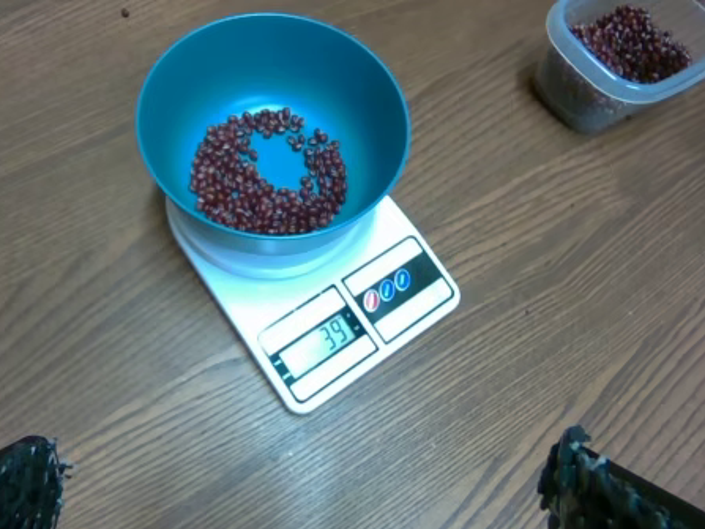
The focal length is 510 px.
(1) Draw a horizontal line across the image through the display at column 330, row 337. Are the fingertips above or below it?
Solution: below
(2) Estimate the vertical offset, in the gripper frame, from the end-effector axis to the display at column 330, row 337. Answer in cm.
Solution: down: 11.4 centimeters
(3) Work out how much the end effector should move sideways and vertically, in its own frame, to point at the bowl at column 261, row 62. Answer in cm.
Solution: left: 3.5 centimeters, up: 5.4 centimeters
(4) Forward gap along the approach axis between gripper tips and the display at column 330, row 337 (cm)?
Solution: 23.0 centimeters
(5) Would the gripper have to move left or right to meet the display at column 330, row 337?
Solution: right
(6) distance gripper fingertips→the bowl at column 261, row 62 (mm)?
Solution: 330 millimeters
